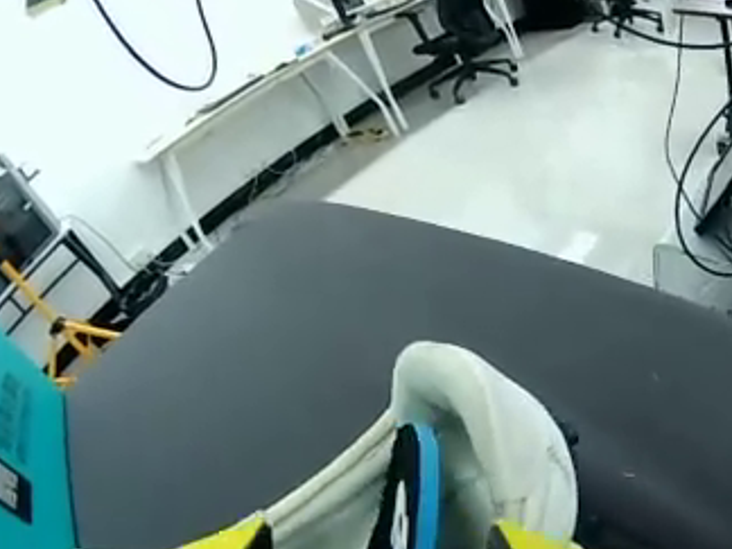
[request] Distance from camera: which is greater, the spot at pixel (597, 102) or the spot at pixel (114, 358)? Reply in plain English.
[reply] Of the spot at pixel (597, 102) and the spot at pixel (114, 358), the one sitting further away is the spot at pixel (597, 102).
[request] Given the spot at pixel (265, 159) and the spot at pixel (190, 50), return the one closer to the camera. Reply in plain English.
[reply] Comparing the spot at pixel (265, 159) and the spot at pixel (190, 50), the smaller distance from the camera belongs to the spot at pixel (190, 50).
[request] Which would the camera see as farther away: the spot at pixel (556, 53) or the spot at pixel (554, 330)? Reply in plain English.
[reply] From the camera's viewpoint, the farther of the spot at pixel (556, 53) and the spot at pixel (554, 330) is the spot at pixel (556, 53).
[request] Tell me if the spot at pixel (330, 432) is nearer to the camera than 0.39 m. (Y/N)
[reply] Y.
